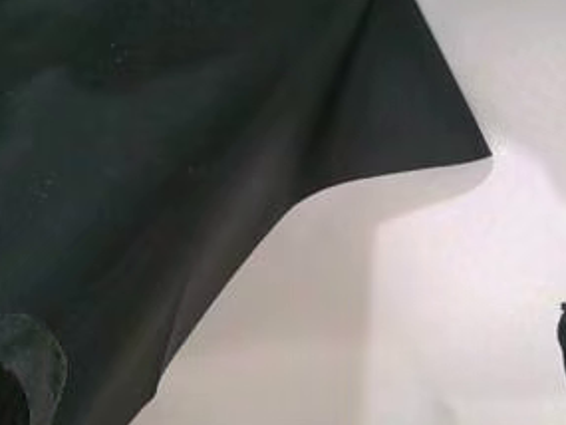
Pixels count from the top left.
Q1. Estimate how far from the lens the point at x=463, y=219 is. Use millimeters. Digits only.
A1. 470

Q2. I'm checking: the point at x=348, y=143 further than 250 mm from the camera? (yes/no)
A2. Yes

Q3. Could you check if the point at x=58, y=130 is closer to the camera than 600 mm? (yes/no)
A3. Yes

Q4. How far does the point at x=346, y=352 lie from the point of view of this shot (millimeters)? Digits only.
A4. 570

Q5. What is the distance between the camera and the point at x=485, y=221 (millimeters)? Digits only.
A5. 465

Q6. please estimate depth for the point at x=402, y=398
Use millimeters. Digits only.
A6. 576

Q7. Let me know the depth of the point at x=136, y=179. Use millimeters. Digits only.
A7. 268

